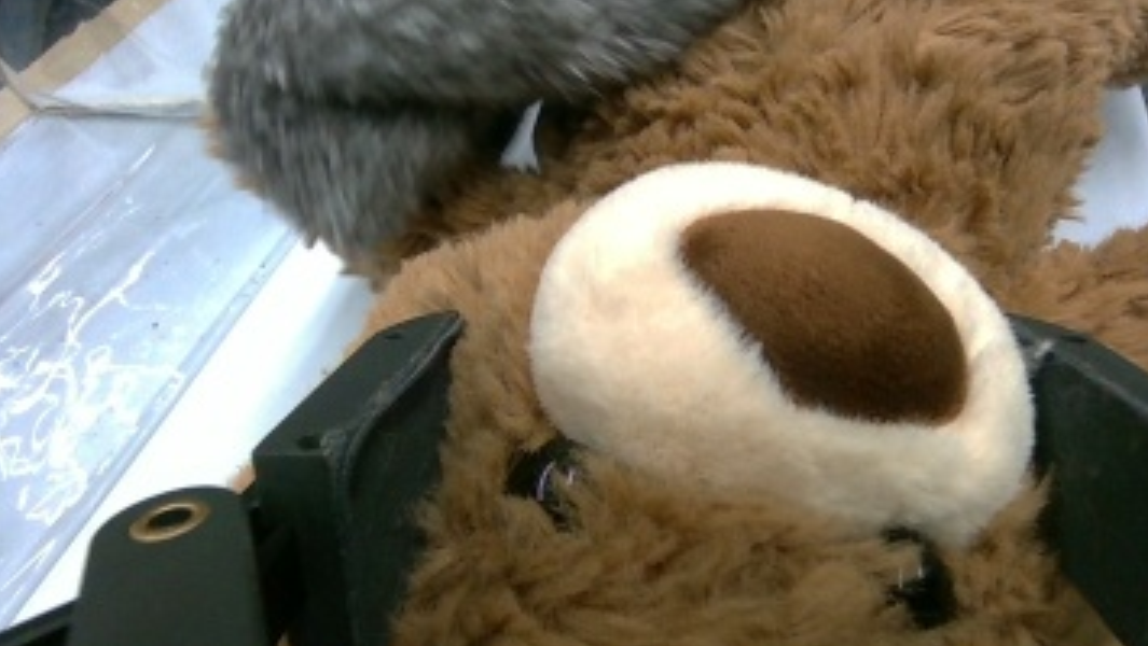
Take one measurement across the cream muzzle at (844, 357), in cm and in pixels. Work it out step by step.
Real size: about 5.7 cm
Endpoints: (540, 280), (1029, 404)
Size in pixels = sqrt((1029 - 540)^2 + (404 - 280)^2) = 504 px
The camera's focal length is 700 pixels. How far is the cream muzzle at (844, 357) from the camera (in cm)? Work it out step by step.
Distance from the camera = focal length * real size / size in pixels = 700 * 5.7 / 504 = 7.9 cm
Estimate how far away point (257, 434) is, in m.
0.213
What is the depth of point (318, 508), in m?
0.064
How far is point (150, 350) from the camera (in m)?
0.241
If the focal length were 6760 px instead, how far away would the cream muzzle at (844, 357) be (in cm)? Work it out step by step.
Distance from the camera = focal length * real size / size in pixels = 6760 * 5.7 / 504 = 76.5 cm
